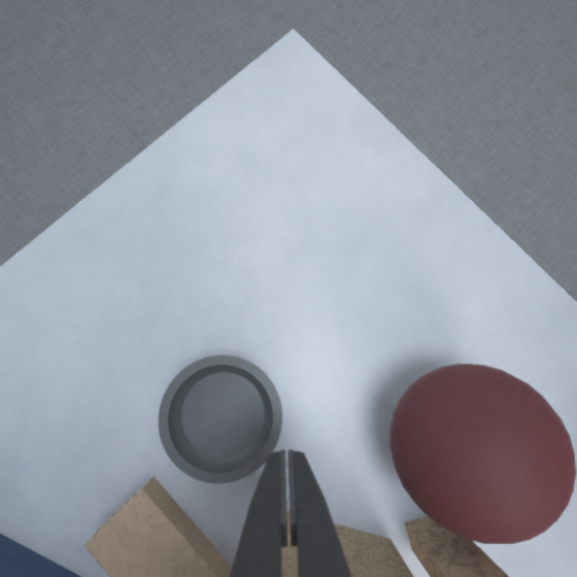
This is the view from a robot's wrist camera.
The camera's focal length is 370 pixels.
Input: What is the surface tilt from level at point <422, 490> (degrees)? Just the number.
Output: 65
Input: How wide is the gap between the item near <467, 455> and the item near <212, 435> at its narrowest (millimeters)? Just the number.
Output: 48
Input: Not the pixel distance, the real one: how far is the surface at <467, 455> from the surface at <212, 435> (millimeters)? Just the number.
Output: 110
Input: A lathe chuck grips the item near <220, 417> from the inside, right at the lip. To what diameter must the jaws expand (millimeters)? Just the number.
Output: 48
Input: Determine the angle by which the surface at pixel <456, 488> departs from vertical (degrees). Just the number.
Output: 52
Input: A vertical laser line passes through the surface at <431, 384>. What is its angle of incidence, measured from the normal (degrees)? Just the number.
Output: 78
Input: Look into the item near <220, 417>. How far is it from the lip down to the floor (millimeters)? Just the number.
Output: 9
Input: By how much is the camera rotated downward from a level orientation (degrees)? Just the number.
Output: 81
